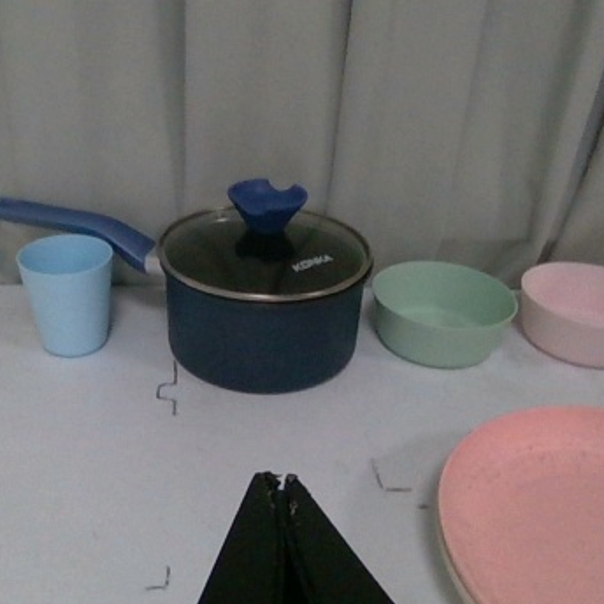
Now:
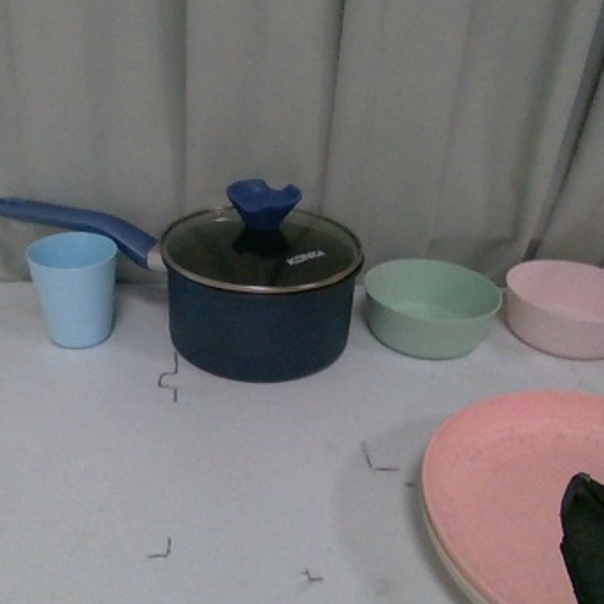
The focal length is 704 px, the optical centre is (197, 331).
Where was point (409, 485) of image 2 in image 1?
[423, 507]
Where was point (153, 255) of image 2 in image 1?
[151, 259]
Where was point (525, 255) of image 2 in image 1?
[541, 256]
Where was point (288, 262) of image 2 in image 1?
[293, 268]
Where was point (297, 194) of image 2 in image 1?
[302, 195]
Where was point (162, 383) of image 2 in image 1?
[160, 395]
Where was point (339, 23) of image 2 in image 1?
[348, 14]
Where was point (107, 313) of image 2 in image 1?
[103, 319]
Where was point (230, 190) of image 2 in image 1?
[232, 191]
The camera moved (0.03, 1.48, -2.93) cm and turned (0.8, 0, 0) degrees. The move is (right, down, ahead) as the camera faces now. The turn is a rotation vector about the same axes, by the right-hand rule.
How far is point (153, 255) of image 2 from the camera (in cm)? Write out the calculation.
Match in image 1: (151, 259)
Lens distortion: small
With the camera's turn undone = (151, 259) rotated by (-0.8, 0, 0) degrees = (151, 269)
Shift in y = 269 - 255 = 14 px
Pixels from centre = 269 - 331 = -62 px
Depth = (focal length * move down - pixels from centre * move ahead) / shift = (704 * 1.48 - (-62) * (-2.93)) / 14 = (1041.92 - 181.66) / 14 = 860.26 / 14 = 61.4 cm
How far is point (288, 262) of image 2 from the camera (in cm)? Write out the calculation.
Match in image 1: (293, 268)
Lens distortion: small
With the camera's turn undone = (293, 268) rotated by (-0.8, 0, 0) degrees = (293, 278)
Shift in y = 278 - 262 = 16 px
Pixels from centre = 278 - 331 = -53 px
Depth = (focal length * move down - pixels from centre * move ahead) / shift = (704 * 1.48 - (-53) * (-2.93)) / 16 = (1041.92 - 155.29) / 16 = 886.63 / 16 = 55.4 cm
